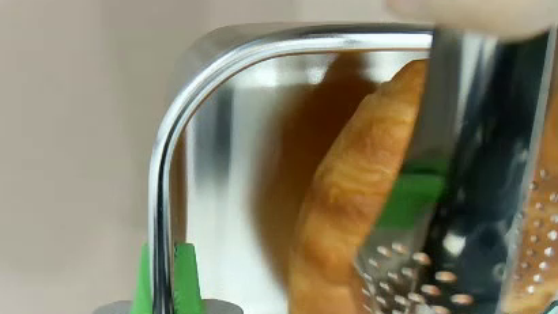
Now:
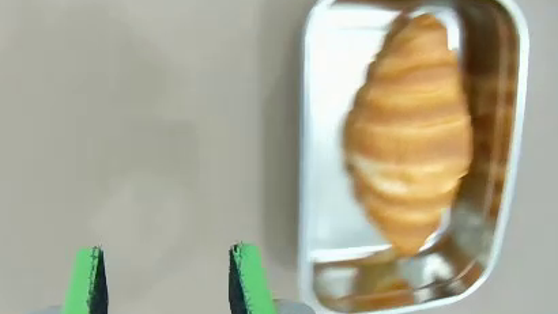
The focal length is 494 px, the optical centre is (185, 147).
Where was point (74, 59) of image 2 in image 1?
out of view
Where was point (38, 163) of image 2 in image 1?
out of view
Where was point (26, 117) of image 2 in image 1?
out of view
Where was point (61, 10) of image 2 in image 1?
out of view
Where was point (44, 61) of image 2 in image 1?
out of view
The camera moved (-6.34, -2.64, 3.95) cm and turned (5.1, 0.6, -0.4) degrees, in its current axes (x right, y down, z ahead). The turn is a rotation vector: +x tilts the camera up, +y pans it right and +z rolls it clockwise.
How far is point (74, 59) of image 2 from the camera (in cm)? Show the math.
Match in image 1: out of view, so can't triangulate
Estimated depth ~ 26.7 cm
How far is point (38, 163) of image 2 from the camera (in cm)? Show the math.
Match in image 1: out of view, so can't triangulate
Estimated depth ~ 28.6 cm
